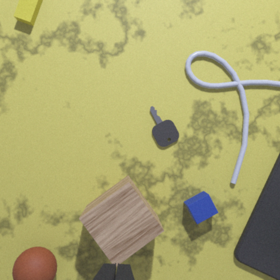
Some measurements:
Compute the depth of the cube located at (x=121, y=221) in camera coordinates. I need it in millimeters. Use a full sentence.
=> The cube located at (x=121, y=221) lies at roughly 269 millimetres from the camera.
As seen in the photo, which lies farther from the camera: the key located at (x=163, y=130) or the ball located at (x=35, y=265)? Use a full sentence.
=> In terms of distance to the camera, between the key located at (x=163, y=130) and the ball located at (x=35, y=265) the larger belongs to the key.
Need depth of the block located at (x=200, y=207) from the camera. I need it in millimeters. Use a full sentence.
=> In camera coordinates, the block located at (x=200, y=207) has a depth of 307 millimetres.
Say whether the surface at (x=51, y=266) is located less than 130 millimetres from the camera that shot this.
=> No.
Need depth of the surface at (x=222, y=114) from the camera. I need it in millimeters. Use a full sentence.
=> From the viewpoint of this photo, the surface at (x=222, y=114) is 331 millimetres away.
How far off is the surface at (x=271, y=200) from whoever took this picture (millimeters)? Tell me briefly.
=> The surface at (x=271, y=200) is at a depth of 325 millimetres.
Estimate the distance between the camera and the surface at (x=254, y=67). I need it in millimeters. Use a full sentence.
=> Along the camera's viewing axis, the surface at (x=254, y=67) is 333 millimetres out.
